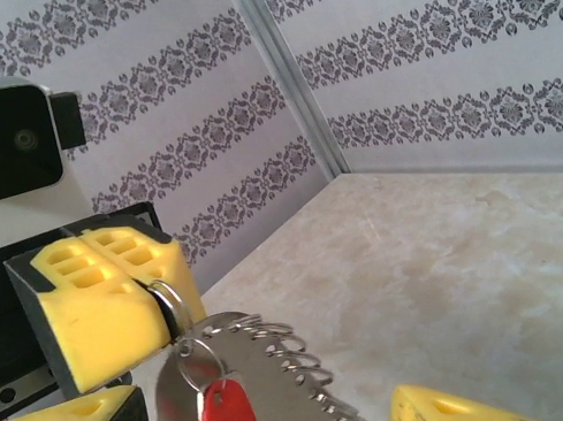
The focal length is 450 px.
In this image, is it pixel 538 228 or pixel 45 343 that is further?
pixel 538 228

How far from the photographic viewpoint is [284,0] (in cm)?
79.7

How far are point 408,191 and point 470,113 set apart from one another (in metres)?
0.14

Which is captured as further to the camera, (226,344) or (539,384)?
(539,384)

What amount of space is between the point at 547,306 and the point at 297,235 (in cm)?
44.0

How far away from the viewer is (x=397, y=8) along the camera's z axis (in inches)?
25.56

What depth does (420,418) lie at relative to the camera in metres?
0.07

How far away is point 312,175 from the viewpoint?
956mm

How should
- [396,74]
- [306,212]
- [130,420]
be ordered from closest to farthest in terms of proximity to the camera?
[130,420] → [396,74] → [306,212]

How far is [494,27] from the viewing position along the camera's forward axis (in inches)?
22.30

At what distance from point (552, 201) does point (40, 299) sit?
1.823ft

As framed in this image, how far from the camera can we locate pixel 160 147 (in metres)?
0.78

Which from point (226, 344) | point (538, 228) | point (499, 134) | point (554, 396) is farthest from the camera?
point (499, 134)

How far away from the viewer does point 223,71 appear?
0.83m

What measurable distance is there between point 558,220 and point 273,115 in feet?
1.79

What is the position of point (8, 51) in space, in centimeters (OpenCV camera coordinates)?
(-39.7, -23.2, 65.3)

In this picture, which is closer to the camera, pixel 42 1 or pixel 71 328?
pixel 71 328

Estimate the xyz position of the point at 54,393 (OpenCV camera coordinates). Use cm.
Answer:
(-9.8, 7.9, 18.7)

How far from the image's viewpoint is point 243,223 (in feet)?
2.88

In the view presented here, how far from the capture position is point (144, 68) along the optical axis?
0.76m

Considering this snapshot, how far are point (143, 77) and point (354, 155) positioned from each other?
42.6cm

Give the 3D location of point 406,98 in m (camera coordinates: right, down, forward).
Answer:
(0.198, -0.177, 0.734)

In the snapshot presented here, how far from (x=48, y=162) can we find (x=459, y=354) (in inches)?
14.96
